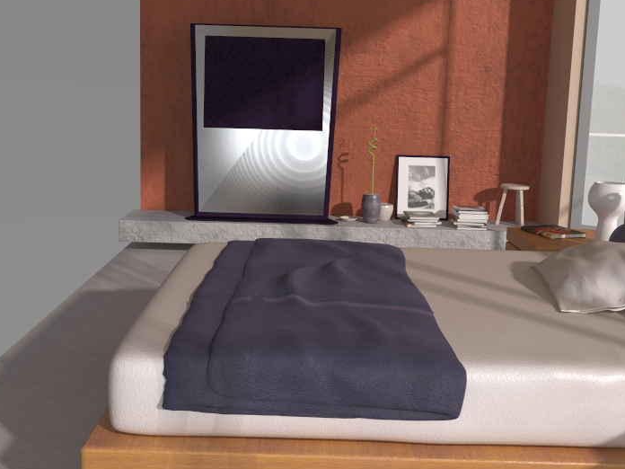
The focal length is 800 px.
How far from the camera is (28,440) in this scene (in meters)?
3.05

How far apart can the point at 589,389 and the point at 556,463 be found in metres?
0.24

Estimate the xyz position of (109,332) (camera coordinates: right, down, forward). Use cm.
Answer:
(-112, 54, 439)

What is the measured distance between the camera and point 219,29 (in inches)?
249

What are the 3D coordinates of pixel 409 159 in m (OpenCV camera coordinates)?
(0.84, -0.65, 6.90)

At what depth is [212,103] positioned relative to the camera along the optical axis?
6394mm

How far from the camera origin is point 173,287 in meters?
3.16

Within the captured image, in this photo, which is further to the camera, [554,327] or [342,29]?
[342,29]

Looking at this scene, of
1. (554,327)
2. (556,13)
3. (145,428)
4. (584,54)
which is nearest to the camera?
(145,428)

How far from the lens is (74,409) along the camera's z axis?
132 inches

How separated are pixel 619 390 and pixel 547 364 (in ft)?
0.73

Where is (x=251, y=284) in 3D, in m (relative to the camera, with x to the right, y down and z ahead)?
(-0.23, 0.19, 3.08)

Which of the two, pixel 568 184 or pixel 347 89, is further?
pixel 347 89

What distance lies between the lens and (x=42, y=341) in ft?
13.8

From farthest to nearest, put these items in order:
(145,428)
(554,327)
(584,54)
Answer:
(584,54), (554,327), (145,428)

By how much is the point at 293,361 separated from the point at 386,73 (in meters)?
4.83

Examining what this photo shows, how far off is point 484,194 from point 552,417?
15.6ft

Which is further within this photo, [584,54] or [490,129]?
[490,129]

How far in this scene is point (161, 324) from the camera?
2.66 meters

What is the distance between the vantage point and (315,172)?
6.47 m

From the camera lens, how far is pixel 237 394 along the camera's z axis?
7.66 feet

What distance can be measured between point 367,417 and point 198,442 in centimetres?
51

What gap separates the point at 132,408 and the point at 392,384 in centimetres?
77
